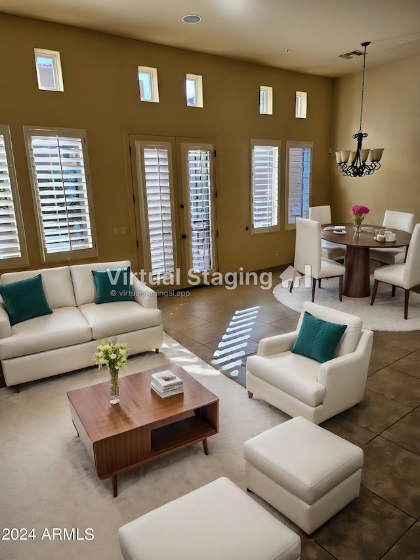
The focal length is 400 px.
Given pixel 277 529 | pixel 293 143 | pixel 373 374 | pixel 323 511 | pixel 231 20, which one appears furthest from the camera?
pixel 293 143

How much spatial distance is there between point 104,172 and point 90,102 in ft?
3.00

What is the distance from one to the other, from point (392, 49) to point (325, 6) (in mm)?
2243

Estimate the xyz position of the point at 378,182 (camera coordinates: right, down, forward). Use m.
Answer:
(3.18, -1.83, 7.47)

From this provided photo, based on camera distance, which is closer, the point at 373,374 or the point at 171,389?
the point at 171,389

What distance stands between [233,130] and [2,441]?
5639mm

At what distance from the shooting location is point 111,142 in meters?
5.53

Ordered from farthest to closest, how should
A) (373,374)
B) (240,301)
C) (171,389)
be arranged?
1. (240,301)
2. (373,374)
3. (171,389)

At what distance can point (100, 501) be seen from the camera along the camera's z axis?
243cm

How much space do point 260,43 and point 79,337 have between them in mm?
4816

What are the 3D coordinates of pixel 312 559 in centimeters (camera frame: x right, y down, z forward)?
(52, 142, 202)

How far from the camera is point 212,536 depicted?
1.70 metres

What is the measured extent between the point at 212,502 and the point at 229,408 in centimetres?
147

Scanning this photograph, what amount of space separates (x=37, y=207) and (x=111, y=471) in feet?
12.0

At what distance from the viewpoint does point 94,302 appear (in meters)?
4.67

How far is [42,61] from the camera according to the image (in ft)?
16.2

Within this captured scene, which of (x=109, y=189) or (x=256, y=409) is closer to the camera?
(x=256, y=409)

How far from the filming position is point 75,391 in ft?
9.91

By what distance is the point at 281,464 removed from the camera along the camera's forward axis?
7.11 ft

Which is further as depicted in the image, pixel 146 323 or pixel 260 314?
pixel 260 314

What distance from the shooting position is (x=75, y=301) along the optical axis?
4598mm

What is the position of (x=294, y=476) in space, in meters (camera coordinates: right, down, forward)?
(0.45, 1.04, 2.10)

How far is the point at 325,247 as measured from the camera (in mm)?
6594
